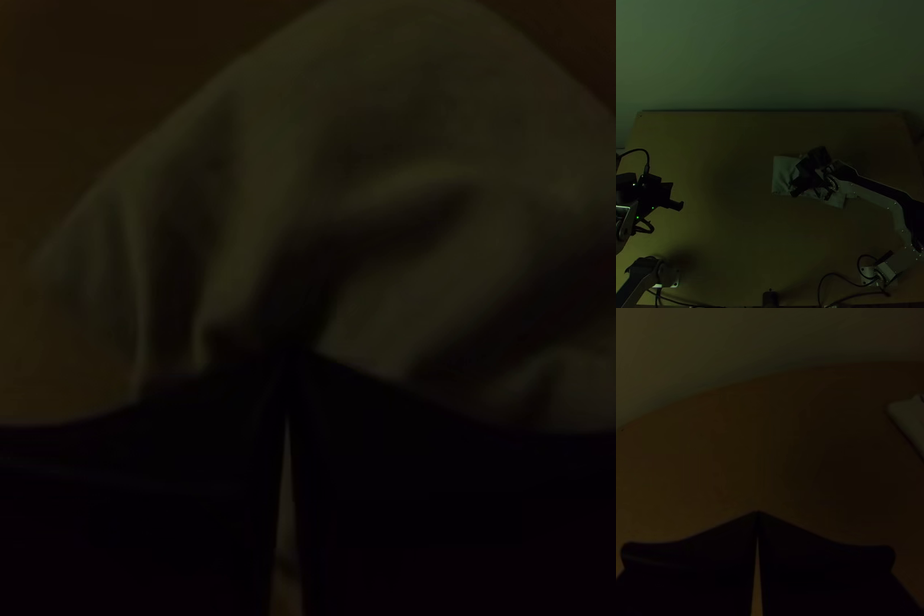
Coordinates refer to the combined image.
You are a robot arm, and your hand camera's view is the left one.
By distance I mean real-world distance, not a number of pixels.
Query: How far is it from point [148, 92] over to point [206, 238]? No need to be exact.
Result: 9 cm
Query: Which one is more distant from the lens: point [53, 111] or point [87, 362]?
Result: Point [53, 111]
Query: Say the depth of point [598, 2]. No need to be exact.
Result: 15 cm
